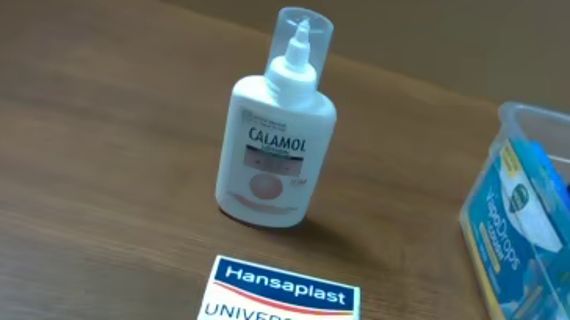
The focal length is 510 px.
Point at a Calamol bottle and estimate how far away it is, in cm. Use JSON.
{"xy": [269, 133], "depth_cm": 29.5}
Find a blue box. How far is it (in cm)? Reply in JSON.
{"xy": [527, 251], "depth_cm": 31.9}
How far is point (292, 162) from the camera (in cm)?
30.9
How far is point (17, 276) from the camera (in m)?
0.27
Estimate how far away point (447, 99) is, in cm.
59.0
